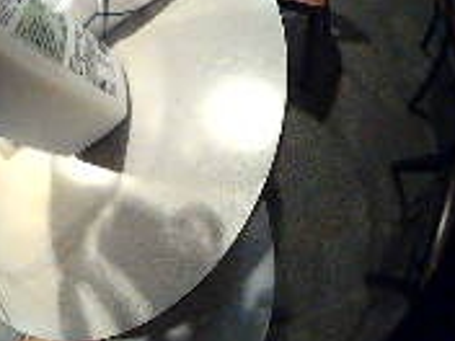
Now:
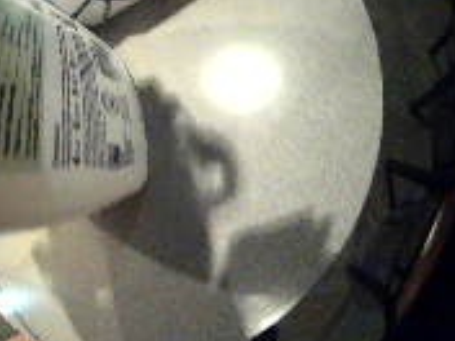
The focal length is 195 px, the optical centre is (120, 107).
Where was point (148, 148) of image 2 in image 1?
[129, 99]
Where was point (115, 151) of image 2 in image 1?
[103, 81]
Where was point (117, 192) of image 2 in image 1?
[104, 114]
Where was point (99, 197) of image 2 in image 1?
[92, 106]
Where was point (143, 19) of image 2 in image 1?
[129, 29]
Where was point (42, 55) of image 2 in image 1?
[67, 27]
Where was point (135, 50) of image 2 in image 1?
[123, 47]
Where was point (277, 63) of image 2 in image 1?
[206, 33]
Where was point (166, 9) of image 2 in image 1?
[143, 20]
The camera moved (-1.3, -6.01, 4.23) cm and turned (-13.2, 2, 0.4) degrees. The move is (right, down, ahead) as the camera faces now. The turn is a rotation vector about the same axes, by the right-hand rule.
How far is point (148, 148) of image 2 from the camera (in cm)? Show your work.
In image 1: (129, 99)
Lens distortion: small
With the camera's turn undone = (129, 99) rotated by (13.2, -2, -0.4) degrees = (122, 53)
Parallax in y = 53 - 148 = -95 px
Pixels from centre = 53 - 107 = -54 px
Depth = (focal length · move down - pixels from centre · move ahead) / parallax = (195 · (-6.01) - (-54) · 4.23) / (-95) = (-1171.95 - (-228.42)) / (-95) = -943.53 / (-95) = 9.9 cm
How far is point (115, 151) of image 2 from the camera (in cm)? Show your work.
In image 1: (103, 81)
Lens distortion: small
With the camera's turn undone = (103, 81) rotated by (13.2, -2, -0.4) degrees = (94, 33)
Parallax in y = 33 - 151 = -118 px
Pixels from centre = 33 - 107 = -74 px
Depth = (focal length · move down - pixels from centre · move ahead) / parallax = (195 · (-6.01) - (-74) · 4.23) / (-118) = (-1171.95 - (-313.02)) / (-118) = -858.93 / (-118) = 7.3 cm
